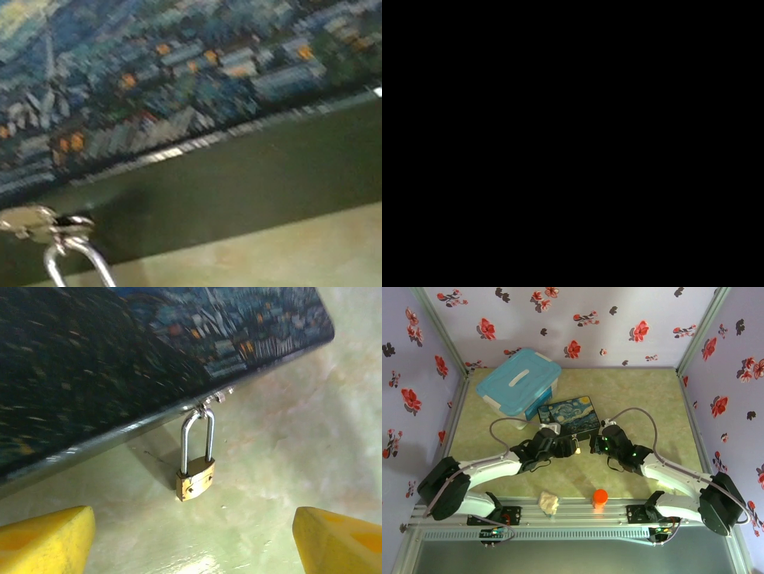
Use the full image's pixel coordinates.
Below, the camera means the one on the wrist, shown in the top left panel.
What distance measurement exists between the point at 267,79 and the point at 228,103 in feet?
0.037

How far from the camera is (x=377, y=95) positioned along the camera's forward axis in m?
0.133

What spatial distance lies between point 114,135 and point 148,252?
0.085m

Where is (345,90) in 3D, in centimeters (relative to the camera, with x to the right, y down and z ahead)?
(3.5, -1.2, 13.5)

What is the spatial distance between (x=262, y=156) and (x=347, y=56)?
3.5 centimetres

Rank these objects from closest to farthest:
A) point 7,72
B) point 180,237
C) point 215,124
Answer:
point 215,124 → point 7,72 → point 180,237

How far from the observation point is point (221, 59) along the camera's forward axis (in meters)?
0.153

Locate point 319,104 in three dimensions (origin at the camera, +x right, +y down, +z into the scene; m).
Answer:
(0.030, -0.009, 0.136)

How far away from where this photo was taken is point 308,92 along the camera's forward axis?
5.46 inches

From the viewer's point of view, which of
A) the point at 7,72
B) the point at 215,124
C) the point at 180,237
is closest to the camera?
the point at 215,124

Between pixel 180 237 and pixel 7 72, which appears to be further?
pixel 180 237

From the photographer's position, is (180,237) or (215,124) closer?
(215,124)

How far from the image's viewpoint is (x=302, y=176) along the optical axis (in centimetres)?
17.4

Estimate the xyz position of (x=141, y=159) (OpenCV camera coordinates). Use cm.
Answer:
(-1.4, 0.5, 15.1)

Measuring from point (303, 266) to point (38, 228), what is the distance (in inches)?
3.92

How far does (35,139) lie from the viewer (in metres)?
0.170

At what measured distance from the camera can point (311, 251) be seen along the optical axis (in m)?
0.209

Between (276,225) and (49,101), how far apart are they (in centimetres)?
10.0

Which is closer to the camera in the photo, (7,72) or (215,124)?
(215,124)

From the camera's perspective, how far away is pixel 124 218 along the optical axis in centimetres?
18.6

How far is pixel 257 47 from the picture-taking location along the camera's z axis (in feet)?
0.491

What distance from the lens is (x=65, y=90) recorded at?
0.173 m
